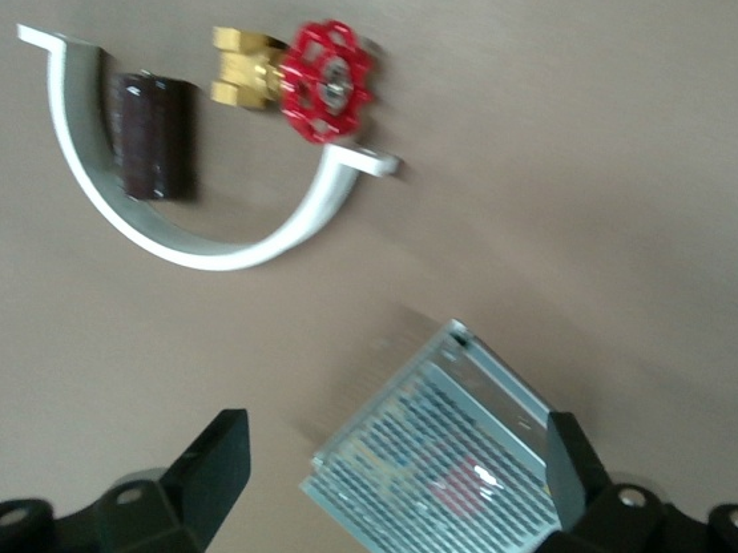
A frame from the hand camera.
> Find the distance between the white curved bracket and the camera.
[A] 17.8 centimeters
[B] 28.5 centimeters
B
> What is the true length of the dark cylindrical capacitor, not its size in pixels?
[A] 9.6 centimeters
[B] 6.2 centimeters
B
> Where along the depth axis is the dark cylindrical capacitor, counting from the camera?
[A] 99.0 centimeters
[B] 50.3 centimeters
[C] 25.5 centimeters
C
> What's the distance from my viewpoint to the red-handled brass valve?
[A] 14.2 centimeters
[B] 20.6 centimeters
B
